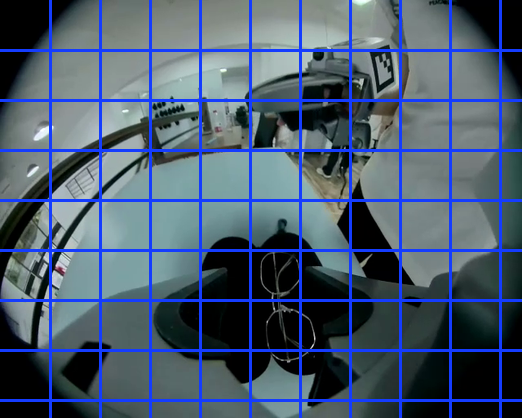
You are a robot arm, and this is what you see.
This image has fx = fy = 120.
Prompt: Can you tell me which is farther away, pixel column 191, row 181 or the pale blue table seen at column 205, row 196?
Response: pixel column 191, row 181

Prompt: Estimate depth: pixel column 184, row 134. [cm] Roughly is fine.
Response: 120 centimetres

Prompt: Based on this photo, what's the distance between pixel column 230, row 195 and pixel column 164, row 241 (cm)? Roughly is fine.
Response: 18 centimetres

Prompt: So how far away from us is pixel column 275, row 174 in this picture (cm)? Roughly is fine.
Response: 36 centimetres

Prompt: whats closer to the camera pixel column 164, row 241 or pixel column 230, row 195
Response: pixel column 164, row 241

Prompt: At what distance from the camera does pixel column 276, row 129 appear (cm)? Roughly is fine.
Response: 94 centimetres

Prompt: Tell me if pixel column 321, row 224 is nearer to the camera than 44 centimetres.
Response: yes

